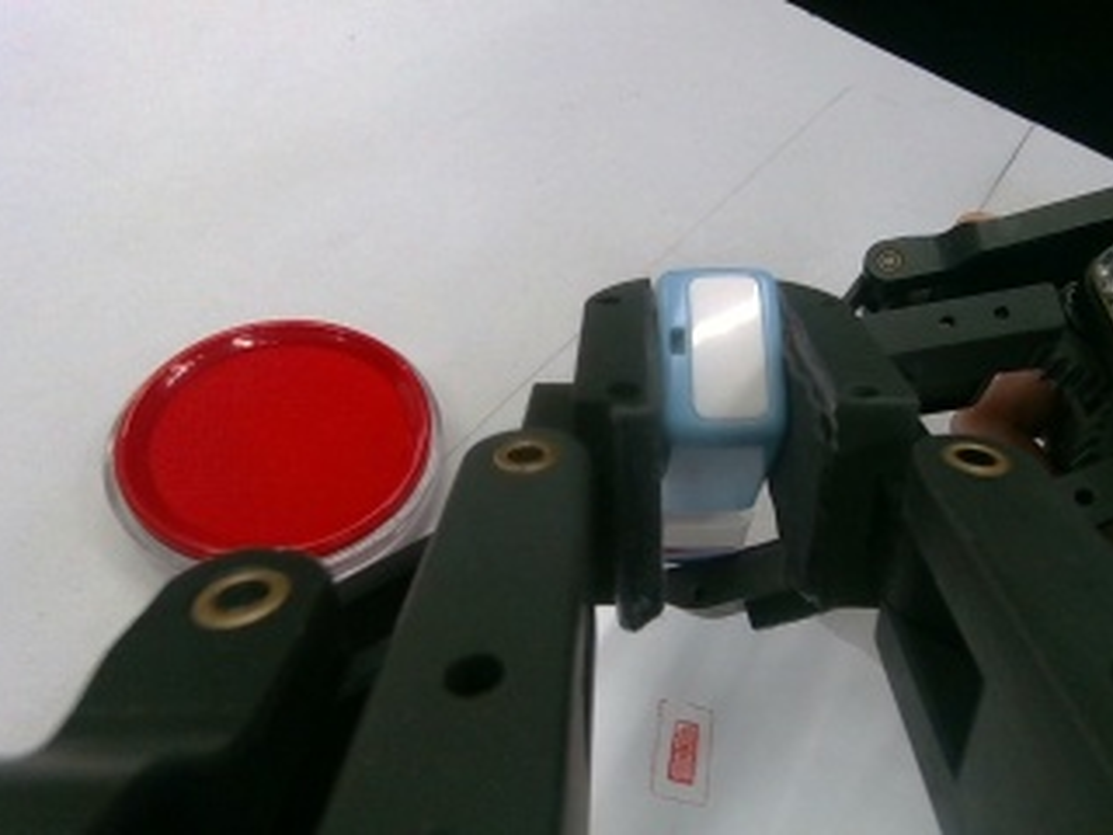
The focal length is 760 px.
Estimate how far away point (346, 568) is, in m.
0.19
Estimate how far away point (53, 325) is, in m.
0.21
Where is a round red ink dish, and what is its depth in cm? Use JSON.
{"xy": [276, 429], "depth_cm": 19.7}
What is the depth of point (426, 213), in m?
0.27
